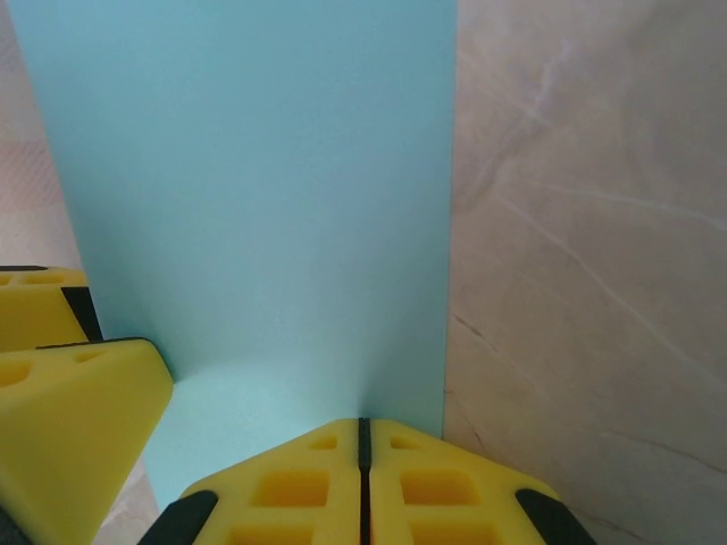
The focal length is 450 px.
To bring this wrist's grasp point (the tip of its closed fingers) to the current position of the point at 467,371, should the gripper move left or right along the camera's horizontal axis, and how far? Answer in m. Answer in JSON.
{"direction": "right", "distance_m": 0.017}

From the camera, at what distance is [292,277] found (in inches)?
3.34

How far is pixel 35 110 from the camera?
0.474ft

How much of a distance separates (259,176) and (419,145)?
0.100ft

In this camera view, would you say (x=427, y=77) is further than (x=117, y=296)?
No

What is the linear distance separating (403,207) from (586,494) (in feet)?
0.17

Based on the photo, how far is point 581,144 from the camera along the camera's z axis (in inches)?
2.11

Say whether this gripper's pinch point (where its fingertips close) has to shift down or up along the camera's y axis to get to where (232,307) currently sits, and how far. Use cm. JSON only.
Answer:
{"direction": "up", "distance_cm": 2.8}

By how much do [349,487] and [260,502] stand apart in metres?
0.01

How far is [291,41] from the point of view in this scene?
6.9 cm

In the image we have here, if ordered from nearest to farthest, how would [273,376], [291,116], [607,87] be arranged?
[607,87], [291,116], [273,376]

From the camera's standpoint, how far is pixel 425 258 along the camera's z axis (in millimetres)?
72

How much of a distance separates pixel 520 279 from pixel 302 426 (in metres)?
0.06

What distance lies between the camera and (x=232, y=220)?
0.09m

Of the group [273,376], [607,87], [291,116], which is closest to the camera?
[607,87]

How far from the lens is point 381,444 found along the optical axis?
7.7 centimetres

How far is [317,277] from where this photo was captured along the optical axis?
82 millimetres

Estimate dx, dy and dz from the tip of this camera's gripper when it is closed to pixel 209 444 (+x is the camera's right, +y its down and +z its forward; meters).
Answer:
(-0.040, 0.009, 0.022)

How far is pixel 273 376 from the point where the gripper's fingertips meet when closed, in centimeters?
2.4

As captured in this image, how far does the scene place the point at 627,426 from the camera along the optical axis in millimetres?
61

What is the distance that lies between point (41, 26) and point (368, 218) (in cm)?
7.7

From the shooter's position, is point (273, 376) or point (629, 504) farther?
point (273, 376)

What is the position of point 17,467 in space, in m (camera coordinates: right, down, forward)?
(-0.054, 0.031, 0.070)

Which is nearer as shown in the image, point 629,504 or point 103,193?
point 629,504

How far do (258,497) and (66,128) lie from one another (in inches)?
3.39

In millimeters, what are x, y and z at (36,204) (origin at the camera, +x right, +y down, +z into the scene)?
(-124, -27, 171)

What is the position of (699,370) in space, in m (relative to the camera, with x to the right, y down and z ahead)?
(0.041, 0.012, 0.054)
